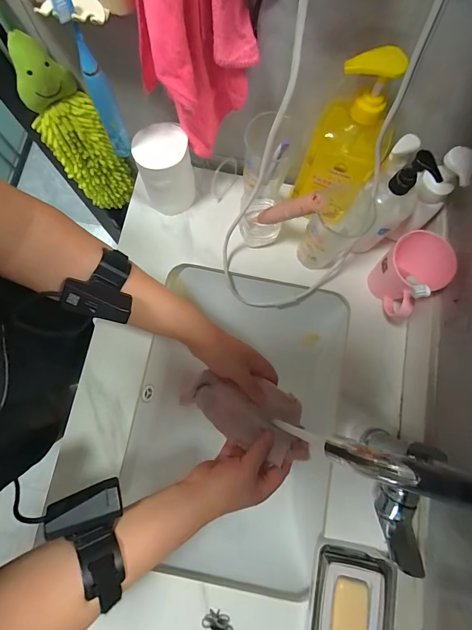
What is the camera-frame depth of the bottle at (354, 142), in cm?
43.3
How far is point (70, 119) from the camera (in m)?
0.527
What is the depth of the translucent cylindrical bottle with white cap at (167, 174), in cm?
51.3
